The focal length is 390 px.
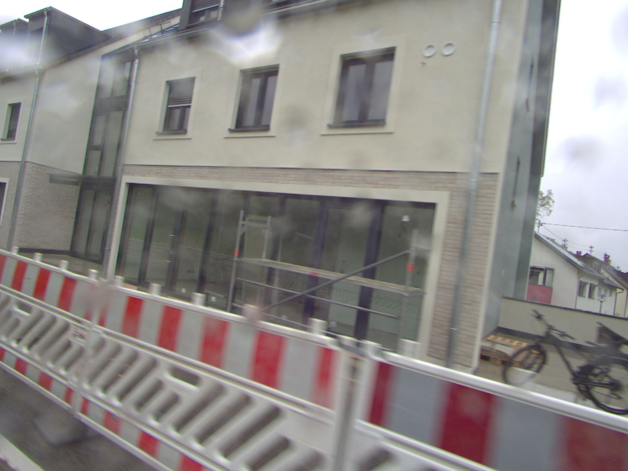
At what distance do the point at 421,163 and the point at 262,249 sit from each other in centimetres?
357

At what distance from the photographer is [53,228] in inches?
553

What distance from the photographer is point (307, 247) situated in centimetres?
1347

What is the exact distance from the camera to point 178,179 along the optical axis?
9214 millimetres

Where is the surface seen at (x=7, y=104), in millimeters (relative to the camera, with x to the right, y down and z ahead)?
(-11462, -4694, 14720)

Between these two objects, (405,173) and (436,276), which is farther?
(405,173)

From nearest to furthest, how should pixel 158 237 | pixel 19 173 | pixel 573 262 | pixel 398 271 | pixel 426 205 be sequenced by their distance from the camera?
pixel 426 205, pixel 398 271, pixel 158 237, pixel 19 173, pixel 573 262

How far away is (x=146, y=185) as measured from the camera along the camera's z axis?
32.2 ft

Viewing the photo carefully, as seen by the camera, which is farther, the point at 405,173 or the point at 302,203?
the point at 302,203

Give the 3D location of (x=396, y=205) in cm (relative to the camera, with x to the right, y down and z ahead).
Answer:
(137, -48, 642)

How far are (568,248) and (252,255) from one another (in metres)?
48.7

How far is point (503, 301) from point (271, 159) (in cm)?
837

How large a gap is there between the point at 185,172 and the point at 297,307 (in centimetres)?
432

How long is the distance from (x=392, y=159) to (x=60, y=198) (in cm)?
1300

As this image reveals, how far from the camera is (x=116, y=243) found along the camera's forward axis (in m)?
10.2

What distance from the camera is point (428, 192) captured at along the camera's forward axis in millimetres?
6065

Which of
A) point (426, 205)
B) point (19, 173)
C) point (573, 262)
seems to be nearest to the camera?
point (426, 205)

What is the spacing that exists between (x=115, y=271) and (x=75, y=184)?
6196 millimetres

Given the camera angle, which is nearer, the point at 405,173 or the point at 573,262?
the point at 405,173

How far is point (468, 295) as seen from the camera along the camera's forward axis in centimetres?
560

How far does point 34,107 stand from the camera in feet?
44.2

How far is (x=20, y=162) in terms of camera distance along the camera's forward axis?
44.7ft

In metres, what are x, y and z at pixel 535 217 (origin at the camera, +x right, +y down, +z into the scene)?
(8.85, -0.68, 15.38)
